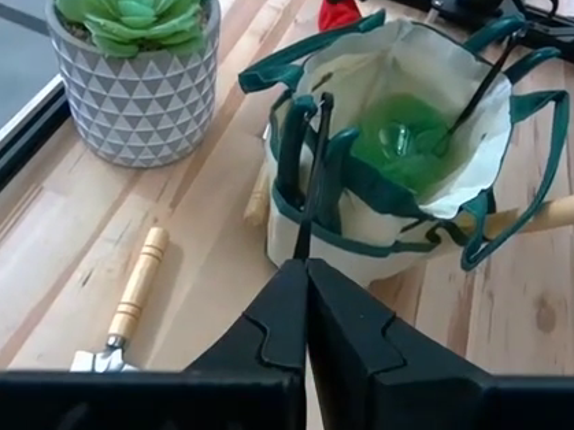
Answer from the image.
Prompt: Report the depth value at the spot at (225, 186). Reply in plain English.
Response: Seen from the camera, the spot at (225, 186) lies at a depth of 405 mm.

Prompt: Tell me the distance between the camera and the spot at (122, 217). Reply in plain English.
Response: From the look of it, the spot at (122, 217) is 369 mm from the camera.

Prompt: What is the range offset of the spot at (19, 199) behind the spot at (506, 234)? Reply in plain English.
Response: From the viewpoint, the spot at (19, 199) is farther than the spot at (506, 234) by approximately 87 mm.

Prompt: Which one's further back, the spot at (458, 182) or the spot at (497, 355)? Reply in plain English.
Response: Depth comparison of the spot at (458, 182) and the spot at (497, 355): the farther is the spot at (497, 355).

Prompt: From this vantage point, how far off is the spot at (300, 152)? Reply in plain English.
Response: From the lens, the spot at (300, 152) is about 256 mm away.

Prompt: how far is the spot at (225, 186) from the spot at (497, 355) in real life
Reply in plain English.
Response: The segment joining the spot at (497, 355) and the spot at (225, 186) has a length of 268 mm.

